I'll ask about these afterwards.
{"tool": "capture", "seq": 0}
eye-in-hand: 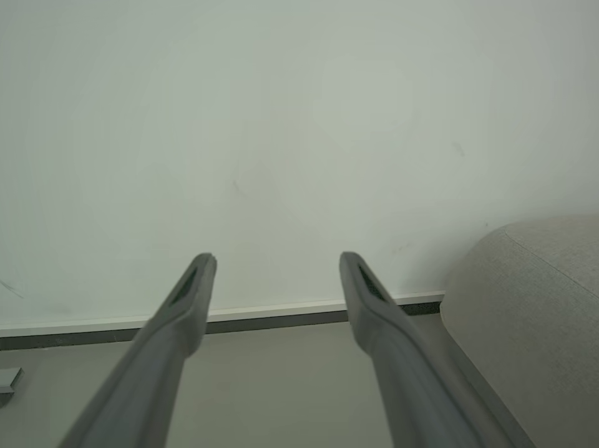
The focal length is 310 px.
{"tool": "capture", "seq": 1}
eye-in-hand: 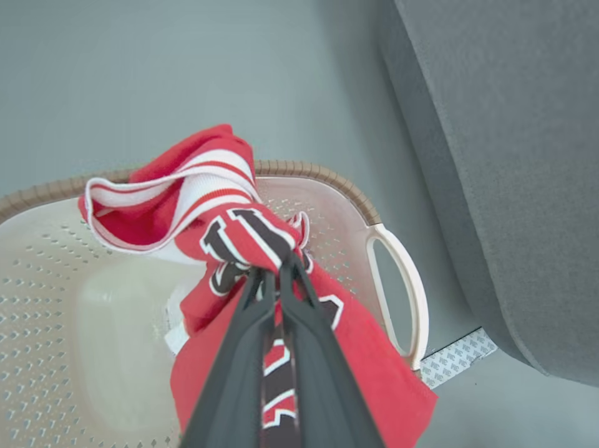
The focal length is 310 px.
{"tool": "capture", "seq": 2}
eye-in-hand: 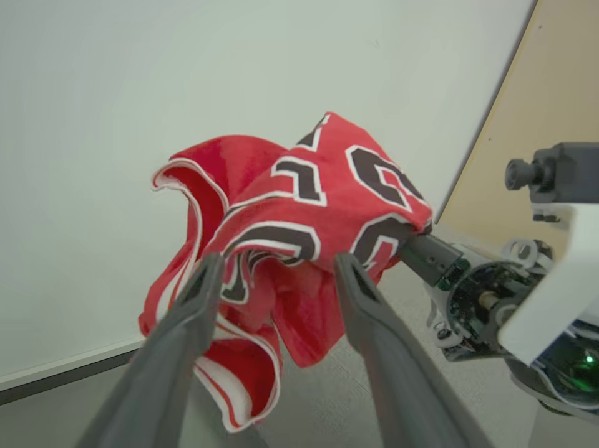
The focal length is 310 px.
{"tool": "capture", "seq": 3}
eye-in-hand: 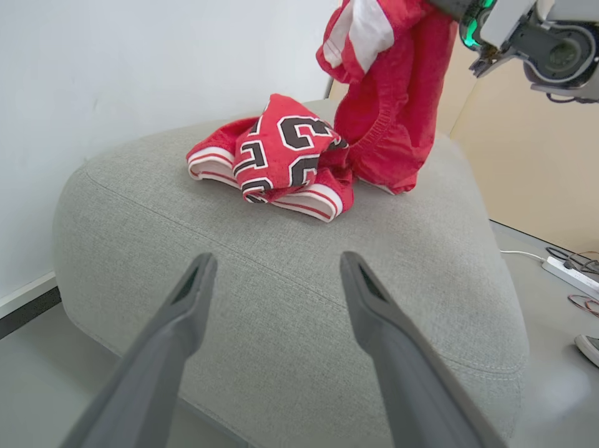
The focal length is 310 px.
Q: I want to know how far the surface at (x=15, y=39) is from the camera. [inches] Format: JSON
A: {"estimate_in": 12.7}
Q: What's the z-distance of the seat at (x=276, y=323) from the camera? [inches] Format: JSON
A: {"estimate_in": 10.5}
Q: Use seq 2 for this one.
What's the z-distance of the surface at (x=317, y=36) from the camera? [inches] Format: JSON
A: {"estimate_in": 27.6}
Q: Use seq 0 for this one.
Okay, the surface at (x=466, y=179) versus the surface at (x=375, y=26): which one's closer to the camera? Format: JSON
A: {"estimate": "surface at (x=375, y=26)"}
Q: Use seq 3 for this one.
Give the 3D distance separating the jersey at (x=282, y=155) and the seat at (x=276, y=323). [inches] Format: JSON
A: {"estimate_in": 5.8}
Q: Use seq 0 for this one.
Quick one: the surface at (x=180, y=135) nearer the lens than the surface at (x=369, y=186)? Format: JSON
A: {"estimate": true}
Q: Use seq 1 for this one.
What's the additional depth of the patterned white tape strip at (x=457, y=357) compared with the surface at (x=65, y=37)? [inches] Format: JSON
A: {"estimate_in": 4.5}
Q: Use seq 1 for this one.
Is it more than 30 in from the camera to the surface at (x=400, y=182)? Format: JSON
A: {"estimate": false}
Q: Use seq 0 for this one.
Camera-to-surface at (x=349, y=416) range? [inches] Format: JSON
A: {"estimate_in": 22.4}
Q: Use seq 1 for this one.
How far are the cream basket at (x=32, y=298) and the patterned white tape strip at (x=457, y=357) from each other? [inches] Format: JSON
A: {"estimate_in": 20.5}
